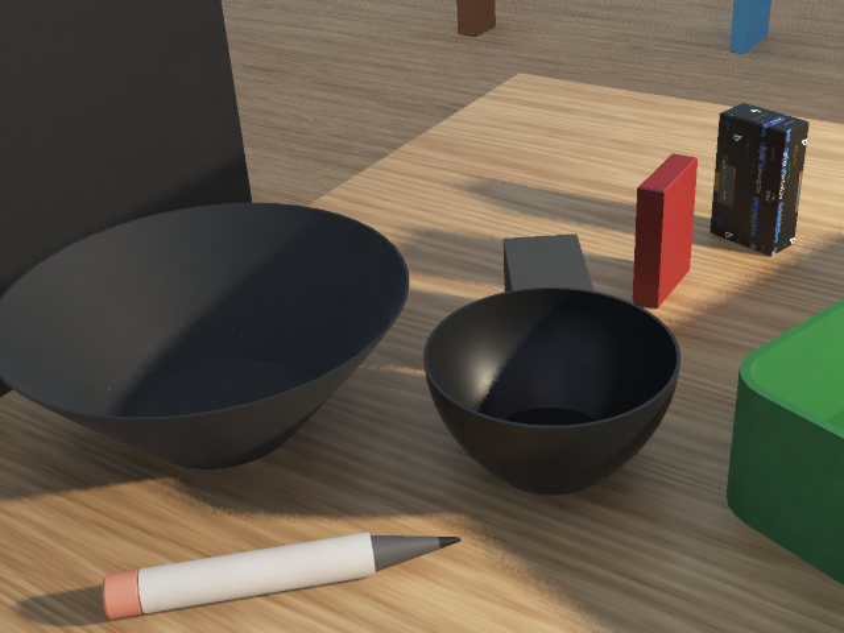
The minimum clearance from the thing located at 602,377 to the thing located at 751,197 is 14 cm.
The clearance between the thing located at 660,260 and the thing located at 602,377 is 7 cm.
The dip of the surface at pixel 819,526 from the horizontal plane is 90°.
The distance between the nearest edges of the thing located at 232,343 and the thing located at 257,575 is 4 cm.
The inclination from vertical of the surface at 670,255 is 0°.
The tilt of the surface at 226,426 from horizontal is 52°.
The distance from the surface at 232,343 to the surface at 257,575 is 14 cm.
